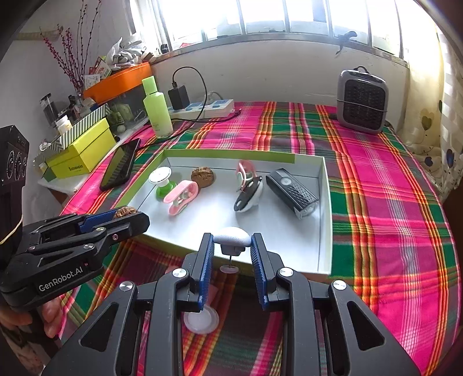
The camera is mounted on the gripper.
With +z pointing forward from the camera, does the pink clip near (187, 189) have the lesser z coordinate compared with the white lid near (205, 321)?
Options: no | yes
no
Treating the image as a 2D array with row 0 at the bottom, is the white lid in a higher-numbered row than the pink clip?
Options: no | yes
no
